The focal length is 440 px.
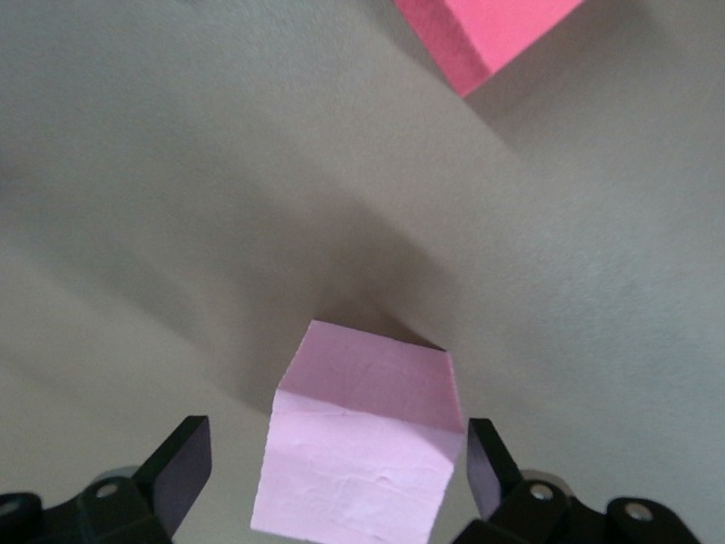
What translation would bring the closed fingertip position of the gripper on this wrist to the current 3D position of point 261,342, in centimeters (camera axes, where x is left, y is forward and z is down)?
(3.8, 3.7, -3.2)

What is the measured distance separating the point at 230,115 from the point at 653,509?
181 mm

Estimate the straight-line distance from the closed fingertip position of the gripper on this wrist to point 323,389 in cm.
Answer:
3.2

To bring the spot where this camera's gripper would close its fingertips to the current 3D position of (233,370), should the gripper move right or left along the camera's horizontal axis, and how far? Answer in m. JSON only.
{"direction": "left", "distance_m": 0.052}

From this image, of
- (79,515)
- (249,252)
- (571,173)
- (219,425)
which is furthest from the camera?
(219,425)

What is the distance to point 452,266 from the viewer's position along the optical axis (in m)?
0.184

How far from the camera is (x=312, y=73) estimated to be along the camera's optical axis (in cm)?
16.6

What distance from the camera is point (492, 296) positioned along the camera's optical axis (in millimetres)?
186

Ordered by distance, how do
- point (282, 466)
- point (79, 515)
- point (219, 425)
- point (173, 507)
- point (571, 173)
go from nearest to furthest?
point (79, 515), point (173, 507), point (282, 466), point (571, 173), point (219, 425)

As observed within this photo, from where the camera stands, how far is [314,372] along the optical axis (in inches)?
6.05

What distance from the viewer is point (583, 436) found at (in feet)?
0.663

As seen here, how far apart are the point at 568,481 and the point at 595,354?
0.223ft

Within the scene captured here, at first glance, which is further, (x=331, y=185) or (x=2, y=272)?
(x=2, y=272)

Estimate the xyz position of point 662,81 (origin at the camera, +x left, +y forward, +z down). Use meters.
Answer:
(-0.107, 0.157, -0.071)

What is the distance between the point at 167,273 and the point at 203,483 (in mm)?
93

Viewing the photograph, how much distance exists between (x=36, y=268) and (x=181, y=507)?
0.462 ft

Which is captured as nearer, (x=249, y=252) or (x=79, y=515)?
(x=79, y=515)

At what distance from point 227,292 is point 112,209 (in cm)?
6.1

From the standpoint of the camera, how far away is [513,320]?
18.8 cm

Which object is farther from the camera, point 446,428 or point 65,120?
point 65,120

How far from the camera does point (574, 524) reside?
100 millimetres

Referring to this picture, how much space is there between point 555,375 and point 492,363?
0.094 ft

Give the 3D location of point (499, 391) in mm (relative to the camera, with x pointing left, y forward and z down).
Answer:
(-60, 199, 52)

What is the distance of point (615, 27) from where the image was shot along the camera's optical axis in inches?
6.05

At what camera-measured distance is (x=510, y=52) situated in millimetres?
106

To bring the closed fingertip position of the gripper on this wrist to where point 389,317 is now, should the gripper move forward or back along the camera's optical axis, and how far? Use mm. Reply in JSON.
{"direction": "forward", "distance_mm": 29}

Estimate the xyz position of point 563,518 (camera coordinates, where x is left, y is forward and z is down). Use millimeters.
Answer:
(-44, 96, 54)
